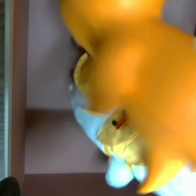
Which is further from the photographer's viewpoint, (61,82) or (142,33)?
(61,82)

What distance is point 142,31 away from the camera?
14.6 centimetres

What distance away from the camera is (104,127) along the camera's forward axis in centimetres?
18.4

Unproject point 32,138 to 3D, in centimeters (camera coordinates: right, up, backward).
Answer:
(-5.3, -3.4, -23.3)

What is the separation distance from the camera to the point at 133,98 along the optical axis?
0.151m

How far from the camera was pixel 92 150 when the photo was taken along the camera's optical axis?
0.244m

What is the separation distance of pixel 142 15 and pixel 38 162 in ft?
0.517

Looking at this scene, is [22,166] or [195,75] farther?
[22,166]

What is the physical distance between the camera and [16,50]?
0.133m

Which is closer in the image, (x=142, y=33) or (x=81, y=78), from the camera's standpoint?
(x=142, y=33)

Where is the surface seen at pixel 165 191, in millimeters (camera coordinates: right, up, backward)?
(46, -63, -185)

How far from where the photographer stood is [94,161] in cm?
24.9

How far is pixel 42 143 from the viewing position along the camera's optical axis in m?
0.236

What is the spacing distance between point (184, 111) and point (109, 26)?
6.2 cm

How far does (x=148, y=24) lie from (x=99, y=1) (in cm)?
2.9

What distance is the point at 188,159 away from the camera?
153 millimetres

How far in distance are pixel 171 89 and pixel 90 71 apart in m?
0.049
